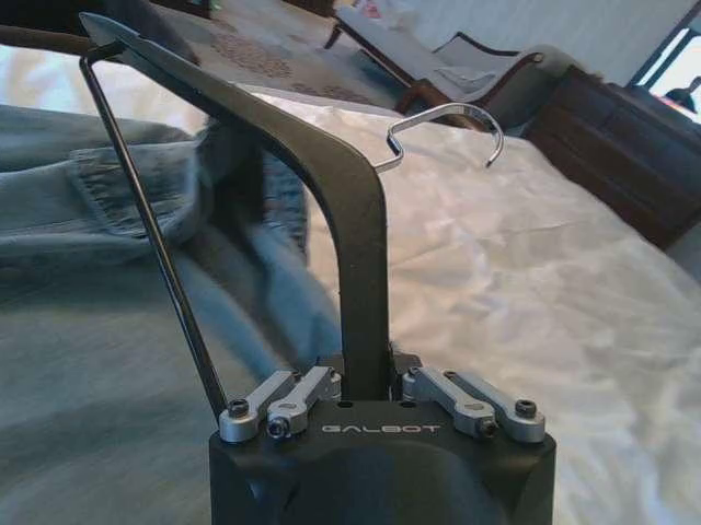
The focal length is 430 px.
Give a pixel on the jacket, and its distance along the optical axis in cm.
column 99, row 283, 39.1 cm
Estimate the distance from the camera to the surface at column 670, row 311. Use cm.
About 100.6 cm from the camera.
